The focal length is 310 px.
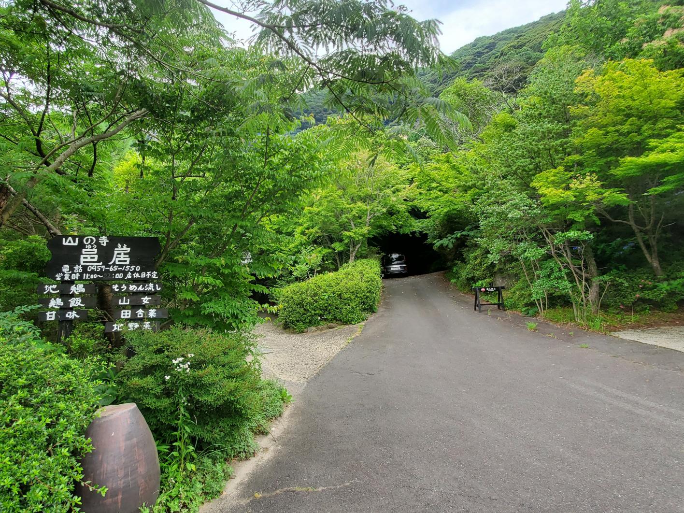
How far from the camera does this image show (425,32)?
203 cm

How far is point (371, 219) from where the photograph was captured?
13380 mm

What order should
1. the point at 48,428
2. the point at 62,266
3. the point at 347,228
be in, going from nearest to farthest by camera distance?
the point at 48,428 < the point at 62,266 < the point at 347,228

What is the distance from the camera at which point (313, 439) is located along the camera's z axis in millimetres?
3269

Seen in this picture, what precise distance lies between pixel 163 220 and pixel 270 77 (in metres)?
2.56

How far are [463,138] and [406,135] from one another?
12.7m

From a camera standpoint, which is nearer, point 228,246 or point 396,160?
point 396,160

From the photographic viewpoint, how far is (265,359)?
6152 millimetres

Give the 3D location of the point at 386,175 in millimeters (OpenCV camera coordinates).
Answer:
(1781, -3277, 12613)

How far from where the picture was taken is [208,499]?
2415 millimetres

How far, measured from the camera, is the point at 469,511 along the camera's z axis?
7.19ft

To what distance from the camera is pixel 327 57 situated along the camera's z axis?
229 centimetres

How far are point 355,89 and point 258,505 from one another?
3.26m

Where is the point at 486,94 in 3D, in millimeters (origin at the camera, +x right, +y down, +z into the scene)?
(6991, -7834, 15187)

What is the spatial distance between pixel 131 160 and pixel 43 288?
5473 millimetres

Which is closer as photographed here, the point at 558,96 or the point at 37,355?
the point at 37,355

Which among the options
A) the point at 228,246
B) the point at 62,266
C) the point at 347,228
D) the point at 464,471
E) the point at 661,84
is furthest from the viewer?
the point at 347,228

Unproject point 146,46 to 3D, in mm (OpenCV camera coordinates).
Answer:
(-2128, -2282, 3413)

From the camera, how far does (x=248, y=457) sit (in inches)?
118

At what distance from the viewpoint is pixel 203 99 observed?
12.8ft

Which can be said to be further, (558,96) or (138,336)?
(558,96)

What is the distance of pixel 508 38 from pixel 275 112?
128 ft

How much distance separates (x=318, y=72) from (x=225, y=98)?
194 centimetres
